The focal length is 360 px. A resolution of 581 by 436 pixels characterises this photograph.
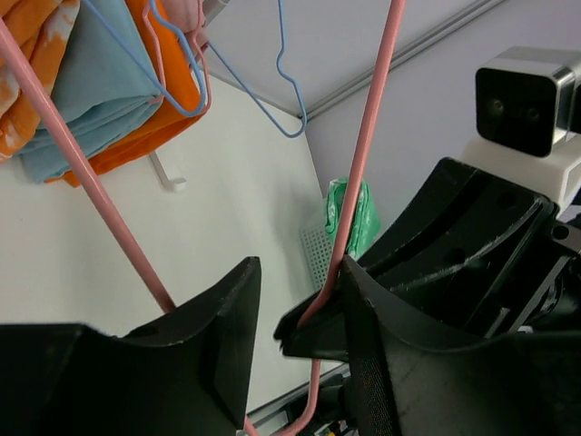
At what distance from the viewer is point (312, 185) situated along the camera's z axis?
1021mm

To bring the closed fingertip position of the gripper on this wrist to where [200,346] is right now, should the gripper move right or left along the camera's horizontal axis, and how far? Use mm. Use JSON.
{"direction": "left", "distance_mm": 19}

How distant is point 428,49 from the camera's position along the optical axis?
0.934m

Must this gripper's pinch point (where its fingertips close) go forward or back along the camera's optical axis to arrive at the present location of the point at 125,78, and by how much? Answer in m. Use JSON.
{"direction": "forward", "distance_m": 0.179}

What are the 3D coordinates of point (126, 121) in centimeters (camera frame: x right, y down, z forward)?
(-18.0, -10.4, 37.5)

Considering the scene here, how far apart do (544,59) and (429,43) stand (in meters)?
0.892

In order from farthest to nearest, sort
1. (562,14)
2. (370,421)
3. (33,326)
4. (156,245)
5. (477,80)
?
1. (562,14)
2. (156,245)
3. (477,80)
4. (370,421)
5. (33,326)

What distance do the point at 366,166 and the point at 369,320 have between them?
38.36 inches

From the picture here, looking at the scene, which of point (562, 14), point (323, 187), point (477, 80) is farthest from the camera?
point (323, 187)

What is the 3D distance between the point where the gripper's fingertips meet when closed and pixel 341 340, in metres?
0.038

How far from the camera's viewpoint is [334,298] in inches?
5.82

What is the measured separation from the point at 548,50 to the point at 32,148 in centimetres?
51.3

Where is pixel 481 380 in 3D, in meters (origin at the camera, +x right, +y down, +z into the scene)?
(0.021, 0.018, 0.039)

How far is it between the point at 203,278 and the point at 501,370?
60.4 cm

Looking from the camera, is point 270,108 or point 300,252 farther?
point 270,108

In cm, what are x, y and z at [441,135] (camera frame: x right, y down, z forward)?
(37.5, -21.2, 90.5)

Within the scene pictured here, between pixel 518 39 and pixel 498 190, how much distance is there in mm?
885

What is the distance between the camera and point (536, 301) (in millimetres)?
161

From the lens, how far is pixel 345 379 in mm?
792

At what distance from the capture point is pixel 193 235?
0.621 meters

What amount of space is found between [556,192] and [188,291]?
1.712 ft

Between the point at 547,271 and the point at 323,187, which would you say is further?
the point at 323,187

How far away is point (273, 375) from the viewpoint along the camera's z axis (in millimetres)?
653

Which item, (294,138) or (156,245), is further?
(294,138)

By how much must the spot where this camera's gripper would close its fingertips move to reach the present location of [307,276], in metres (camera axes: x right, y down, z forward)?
(0.028, 0.118, 0.696)

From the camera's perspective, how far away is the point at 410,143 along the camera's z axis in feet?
3.124

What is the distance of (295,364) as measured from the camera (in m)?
0.709
